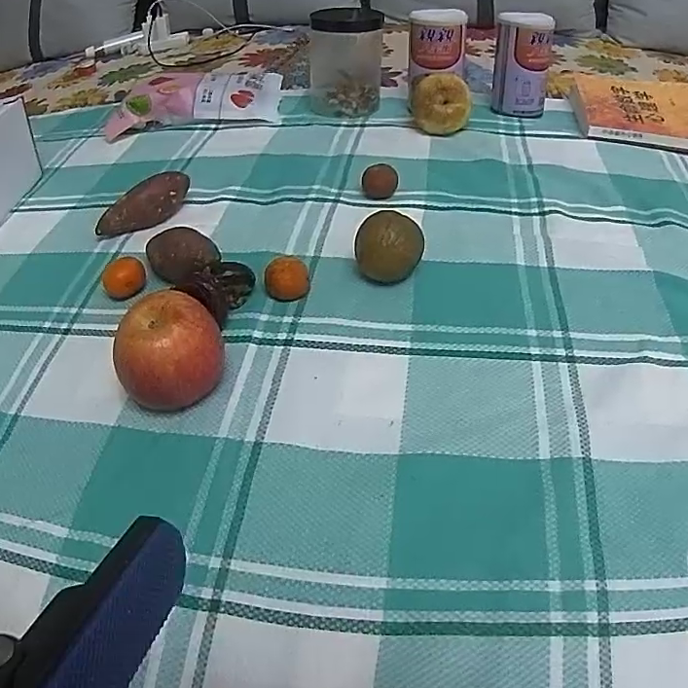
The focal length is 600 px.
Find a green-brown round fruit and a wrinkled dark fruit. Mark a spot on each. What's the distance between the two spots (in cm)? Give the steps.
Green-brown round fruit: pixel (388, 243), depth ~ 39.7 cm
Wrinkled dark fruit: pixel (157, 199), depth ~ 46.3 cm
Offset in the image plane ~ 21.4 cm
Depth offset = 46.3 - 39.7 = 6.6 cm
Total distance = sqrt(offset in the image plane**2 + depth offset**2) = sqrt(21.4**2 + 6.6**2) = 22.4 cm
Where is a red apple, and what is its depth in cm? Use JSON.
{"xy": [167, 352], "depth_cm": 30.1}
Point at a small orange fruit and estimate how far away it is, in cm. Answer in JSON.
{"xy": [124, 273], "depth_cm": 39.3}
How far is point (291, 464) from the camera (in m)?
0.304
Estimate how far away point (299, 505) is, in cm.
28.6
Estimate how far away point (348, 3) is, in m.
1.296
